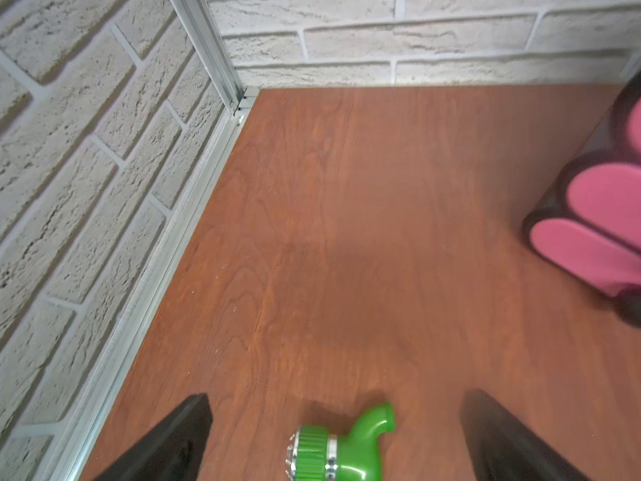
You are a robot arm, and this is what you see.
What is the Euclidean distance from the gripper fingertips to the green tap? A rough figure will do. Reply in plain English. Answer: The separation between the fingertips and the green tap measures 14 centimetres.
